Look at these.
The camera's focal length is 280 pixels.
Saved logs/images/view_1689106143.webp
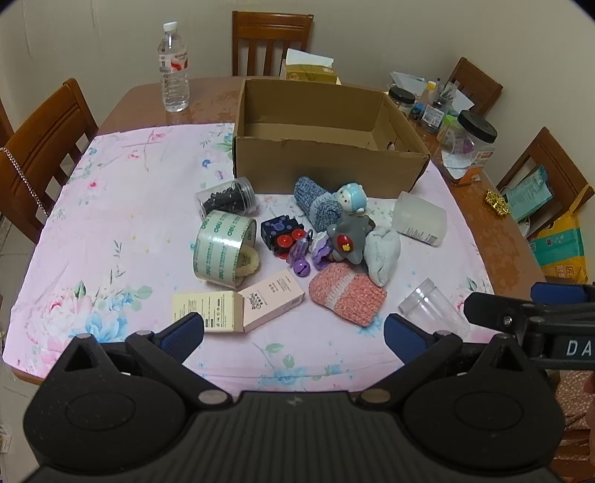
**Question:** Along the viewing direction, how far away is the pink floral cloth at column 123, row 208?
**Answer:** 37.0 cm

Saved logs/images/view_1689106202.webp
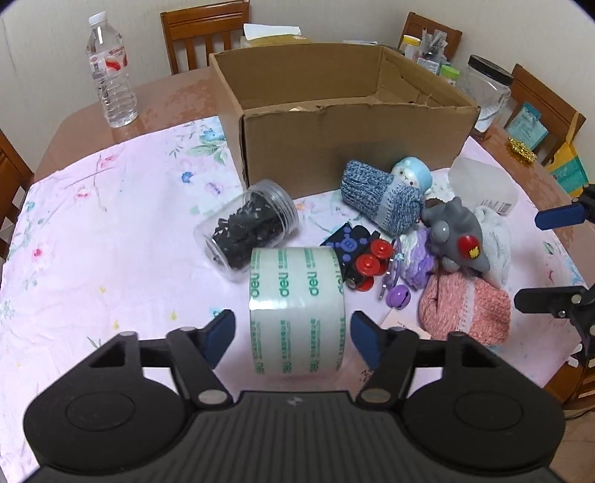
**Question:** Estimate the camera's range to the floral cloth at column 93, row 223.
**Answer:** 25.1 cm

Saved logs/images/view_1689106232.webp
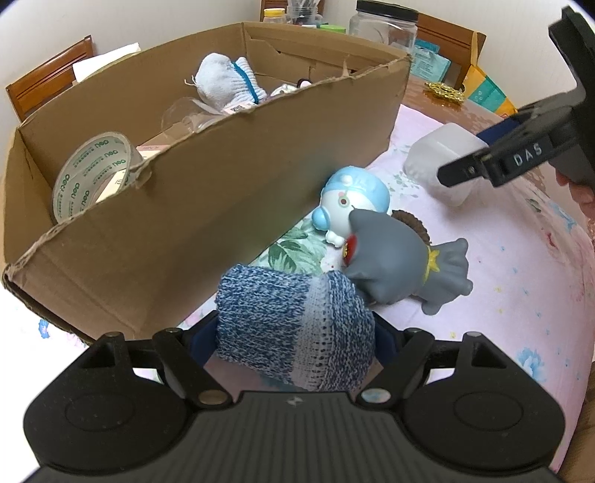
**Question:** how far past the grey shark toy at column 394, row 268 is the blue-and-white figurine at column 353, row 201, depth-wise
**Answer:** 3.1 cm

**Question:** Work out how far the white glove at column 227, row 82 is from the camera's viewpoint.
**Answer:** 25.0 cm

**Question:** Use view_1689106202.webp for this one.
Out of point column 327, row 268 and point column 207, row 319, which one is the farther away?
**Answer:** Point column 207, row 319

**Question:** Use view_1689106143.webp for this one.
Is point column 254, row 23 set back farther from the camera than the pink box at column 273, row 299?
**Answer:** Yes

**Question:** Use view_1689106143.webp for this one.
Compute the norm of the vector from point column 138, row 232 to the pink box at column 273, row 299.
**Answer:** 22.2 cm

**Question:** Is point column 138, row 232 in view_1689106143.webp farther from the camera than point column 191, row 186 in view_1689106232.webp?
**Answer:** Yes

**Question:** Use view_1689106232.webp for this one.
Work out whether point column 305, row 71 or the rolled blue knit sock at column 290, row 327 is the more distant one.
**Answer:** Point column 305, row 71

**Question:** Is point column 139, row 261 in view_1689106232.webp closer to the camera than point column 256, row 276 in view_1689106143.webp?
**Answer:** Yes

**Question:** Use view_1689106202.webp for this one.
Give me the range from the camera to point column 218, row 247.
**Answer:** 20.0 cm

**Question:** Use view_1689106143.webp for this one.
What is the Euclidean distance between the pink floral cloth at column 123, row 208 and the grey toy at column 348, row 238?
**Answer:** 33.8 cm

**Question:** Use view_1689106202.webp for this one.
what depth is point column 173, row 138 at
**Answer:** 34.3 cm

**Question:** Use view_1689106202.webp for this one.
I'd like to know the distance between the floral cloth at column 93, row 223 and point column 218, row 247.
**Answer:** 18.0 cm

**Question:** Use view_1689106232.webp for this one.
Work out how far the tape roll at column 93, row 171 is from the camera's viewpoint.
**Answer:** 17.8 cm

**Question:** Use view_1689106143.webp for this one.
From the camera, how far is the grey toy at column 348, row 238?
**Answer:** 29.5 cm

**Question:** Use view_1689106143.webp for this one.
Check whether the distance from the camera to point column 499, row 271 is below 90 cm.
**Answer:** Yes

